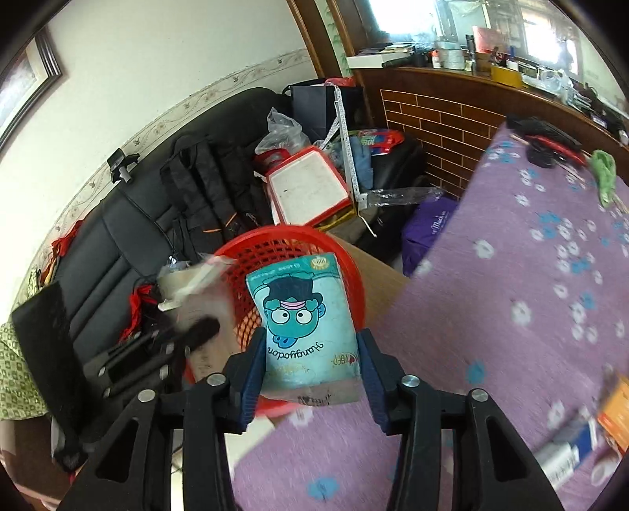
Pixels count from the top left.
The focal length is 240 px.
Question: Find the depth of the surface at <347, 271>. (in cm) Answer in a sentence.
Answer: The surface at <347, 271> sits about 21.7 centimetres away.

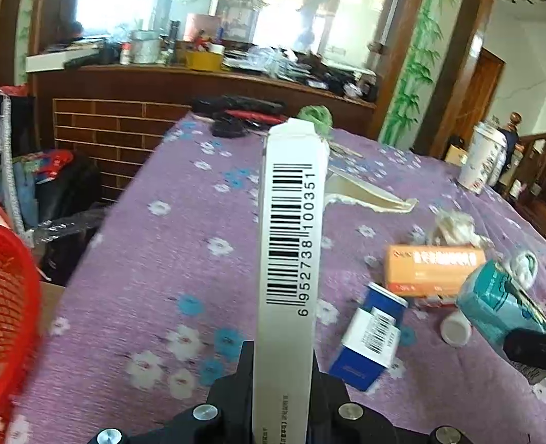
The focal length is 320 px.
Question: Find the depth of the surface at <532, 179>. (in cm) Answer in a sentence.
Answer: The surface at <532, 179> sits about 259.5 centimetres away.

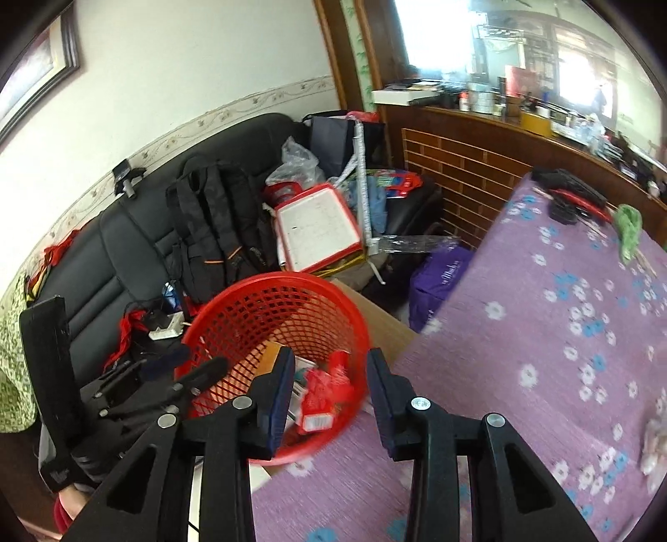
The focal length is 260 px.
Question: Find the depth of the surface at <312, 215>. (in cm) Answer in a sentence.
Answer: The surface at <312, 215> sits about 78.1 centimetres away.

